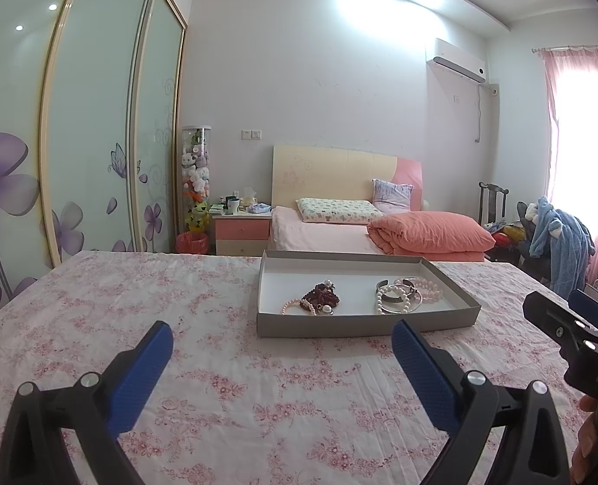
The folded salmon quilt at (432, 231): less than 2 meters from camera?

yes

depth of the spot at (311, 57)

Maybe 2.01 meters.

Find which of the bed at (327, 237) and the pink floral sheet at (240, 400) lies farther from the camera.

The bed is further.

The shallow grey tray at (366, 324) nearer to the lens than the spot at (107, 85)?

yes

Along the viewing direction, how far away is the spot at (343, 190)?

Roughly 2.36 meters.

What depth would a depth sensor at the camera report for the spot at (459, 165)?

Estimated at 2.54 meters.

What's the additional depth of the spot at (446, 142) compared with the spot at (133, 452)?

Just about 2.31 meters.

